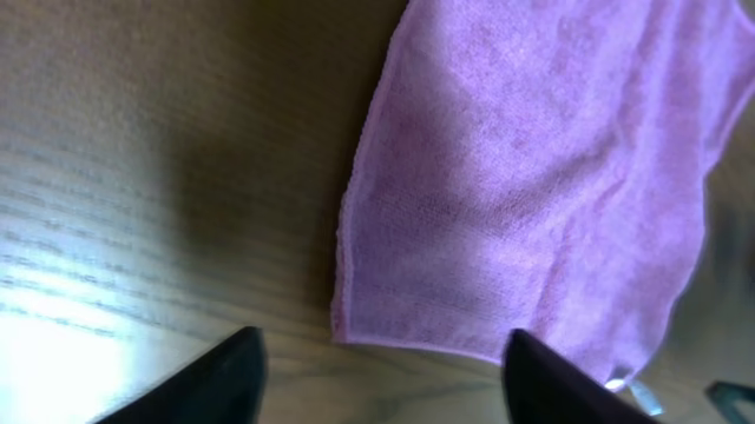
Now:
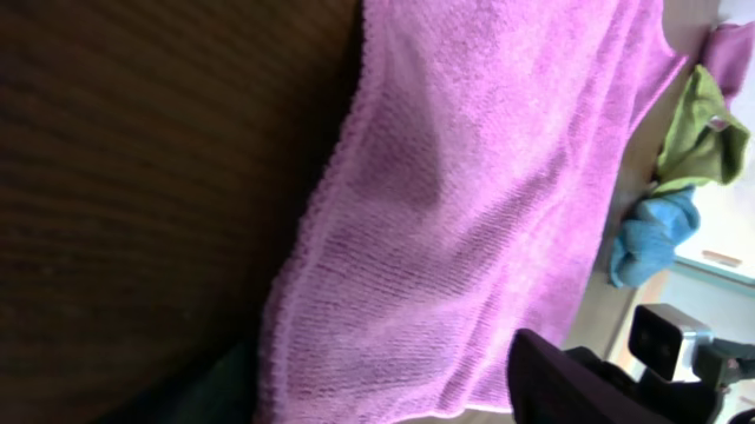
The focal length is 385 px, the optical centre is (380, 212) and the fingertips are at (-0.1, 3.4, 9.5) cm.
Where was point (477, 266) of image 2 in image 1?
[516, 218]
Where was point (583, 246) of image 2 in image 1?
[679, 235]
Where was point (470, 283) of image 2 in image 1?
[509, 230]
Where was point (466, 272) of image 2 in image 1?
[505, 221]
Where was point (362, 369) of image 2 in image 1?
[421, 285]
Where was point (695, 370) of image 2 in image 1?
out of view
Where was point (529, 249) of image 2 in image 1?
[596, 225]
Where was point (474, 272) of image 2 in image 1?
[513, 222]
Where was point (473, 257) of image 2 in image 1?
[513, 211]
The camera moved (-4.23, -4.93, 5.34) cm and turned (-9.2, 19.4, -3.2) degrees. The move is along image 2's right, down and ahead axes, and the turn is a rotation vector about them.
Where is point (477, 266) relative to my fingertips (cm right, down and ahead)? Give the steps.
In image 1: (516, 218)
Lens distortion: small
With the camera's turn undone = (516, 218) rotated by (9.2, -19.4, 3.2) degrees = (382, 160)
Parallax in y = 160 - 266 = -106 px
Pixels from centre = 160 - 212 = -52 px
Depth = (focal length × move down - pixels from centre × move ahead) / parallax = (385 × (-4.93) - (-52) × 5.34) / (-106) = (-1898.05 - (-277.68)) / (-106) = -1620.37 / (-106) = 15.3 cm
Right of the camera = (x - centre x) × depth / focal length = (477 - 380) × 15.3 / 385 = 3.9 cm
Down from the camera = (y - centre y) × depth / focal length = (266 - 212) × 15.3 / 385 = 2.1 cm
Offset = (right, down, depth) - fingertips = (3.9, 2.1, 15.3) - (-0.1, 3.4, 9.5) = (4.0, -1.3, 5.8) cm
Would the fingertips close on that exact spot? no
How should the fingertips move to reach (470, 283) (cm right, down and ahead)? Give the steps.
In image 1: (509, 230)
Lens distortion: small
With the camera's turn undone = (509, 230) rotated by (9.2, -19.4, 3.2) degrees = (375, 171)
Parallax in y = 171 - 283 = -112 px
Pixels from centre = 171 - 212 = -41 px
Depth = (focal length × move down - pixels from centre × move ahead) / parallax = (385 × (-4.93) - (-41) × 5.34) / (-112) = (-1898.05 - (-218.94)) / (-112) = -1679.11 / (-112) = 15.0 cm
Right of the camera = (x - centre x) × depth / focal length = (470 - 380) × 15.0 / 385 = 3.5 cm
Down from the camera = (y - centre y) × depth / focal length = (283 - 212) × 15.0 / 385 = 2.8 cm
Offset = (right, down, depth) - fingertips = (3.5, 2.8, 15.0) - (-0.1, 3.4, 9.5) = (3.6, -0.6, 5.5) cm
Would the fingertips close on that exact spot? no
